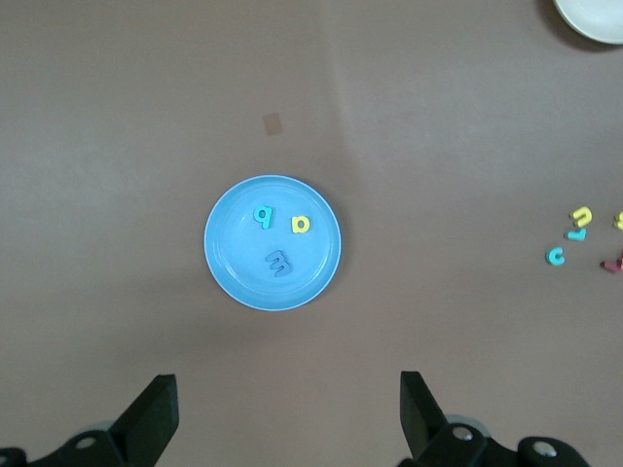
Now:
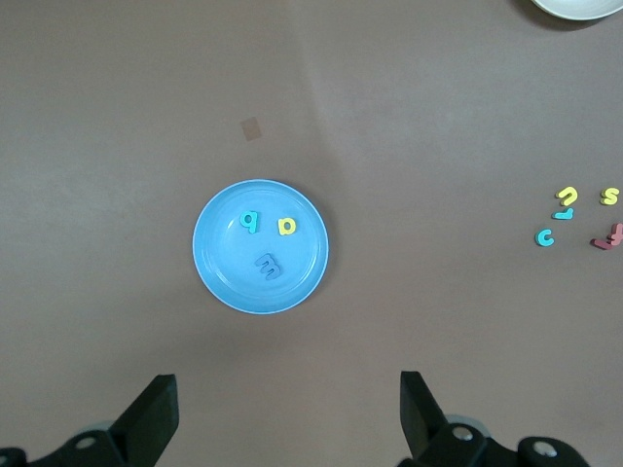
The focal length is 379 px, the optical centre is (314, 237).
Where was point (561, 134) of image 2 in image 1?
[580, 155]
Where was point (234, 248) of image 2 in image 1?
[245, 242]
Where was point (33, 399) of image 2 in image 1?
[29, 378]
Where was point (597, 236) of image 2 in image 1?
[607, 259]
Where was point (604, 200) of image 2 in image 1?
[617, 224]
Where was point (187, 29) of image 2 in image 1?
[216, 18]
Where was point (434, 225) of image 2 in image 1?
[447, 235]
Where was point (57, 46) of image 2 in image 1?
[84, 24]
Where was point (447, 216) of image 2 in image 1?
[461, 227]
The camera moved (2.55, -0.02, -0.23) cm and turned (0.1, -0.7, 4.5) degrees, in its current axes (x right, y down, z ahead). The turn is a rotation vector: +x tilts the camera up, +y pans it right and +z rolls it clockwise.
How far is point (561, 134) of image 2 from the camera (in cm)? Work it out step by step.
Match in image 1: (580, 155)
Lens distortion: small
Without the rotation = (580, 155) rotated by (-0.1, 0.7, -4.5) degrees = (580, 134)
Disparity in x = 580 - 561 = 19 px
Pixels from centre = 580 - 314 = 266 px
Depth = (focal length * move right - pixels from centre * move ahead) / disparity = (379 * 2.55 - 266 * (-0.23)) / 19 = (966.45 - (-61.18)) / 19 = 1027.63 / 19 = 54.1 cm
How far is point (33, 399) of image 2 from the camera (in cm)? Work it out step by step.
Match in image 1: (29, 378)
Lens distortion: small
Without the rotation = (29, 378) rotated by (-0.1, 0.7, -4.5) degrees = (48, 399)
Disparity in x = 48 - 33 = 15 px
Pixels from centre = 48 - 314 = -266 px
Depth = (focal length * move right - pixels from centre * move ahead) / disparity = (379 * 2.55 - (-266) * (-0.23)) / 15 = (966.45 - 61.18) / 15 = 905.27 / 15 = 60.4 cm
